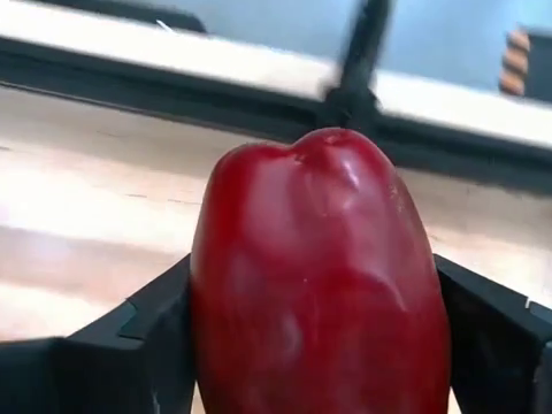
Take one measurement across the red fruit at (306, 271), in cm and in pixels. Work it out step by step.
Real span: about 5.4 cm
Edges: (192, 271), (435, 271)
Span in pixels = 435 - 192 = 243 px
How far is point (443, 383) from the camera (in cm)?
7.8
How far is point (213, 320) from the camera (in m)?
0.076
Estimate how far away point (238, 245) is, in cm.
7.6
